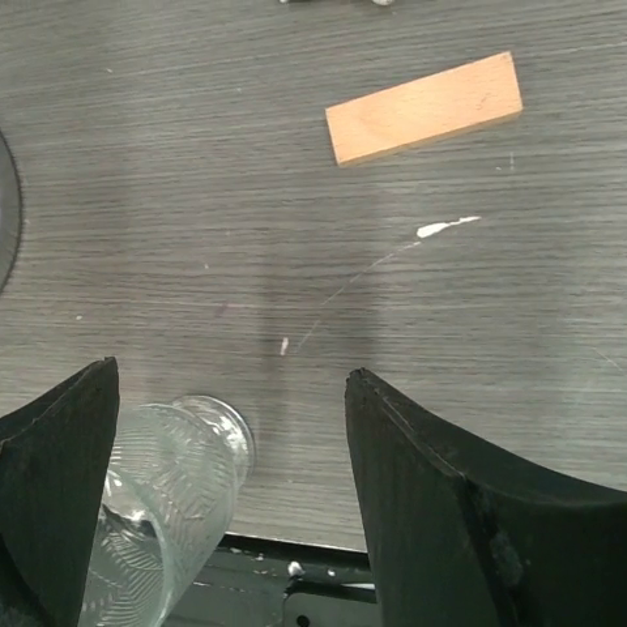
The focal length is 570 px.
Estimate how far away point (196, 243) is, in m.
0.28
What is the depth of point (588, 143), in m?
0.23
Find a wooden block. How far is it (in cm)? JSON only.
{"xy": [464, 98], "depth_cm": 22.5}
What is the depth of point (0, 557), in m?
0.08
